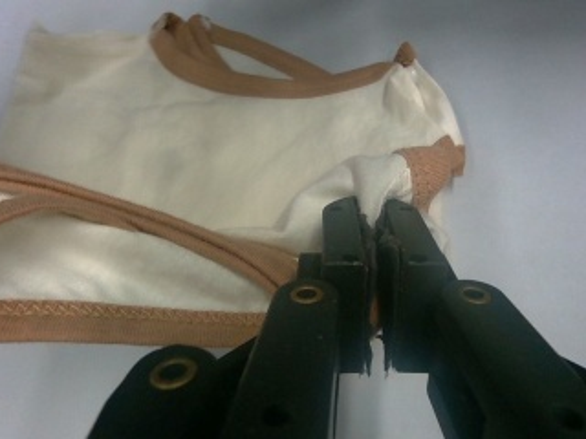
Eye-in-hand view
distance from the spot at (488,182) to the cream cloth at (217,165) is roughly 12.1 centimeters
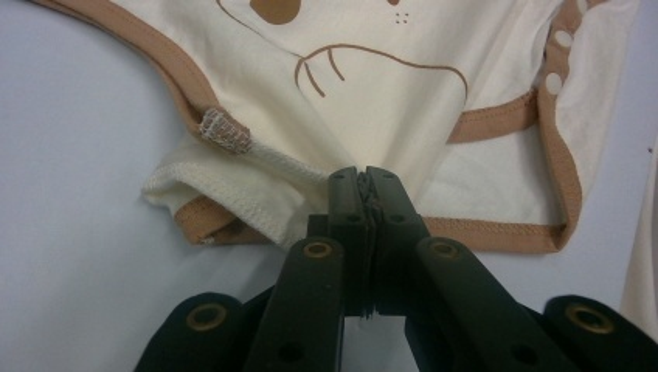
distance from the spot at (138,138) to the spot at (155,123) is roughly 0.8 centimeters
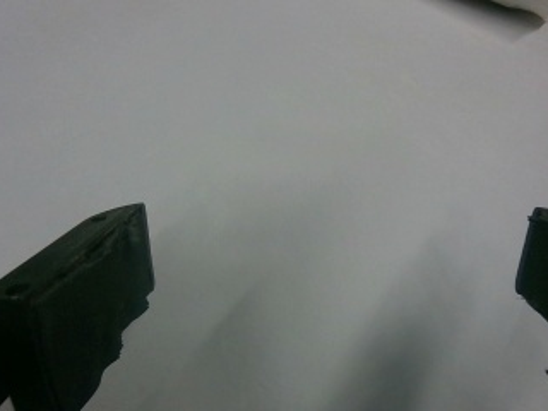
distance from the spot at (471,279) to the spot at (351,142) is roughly 7.2 centimeters
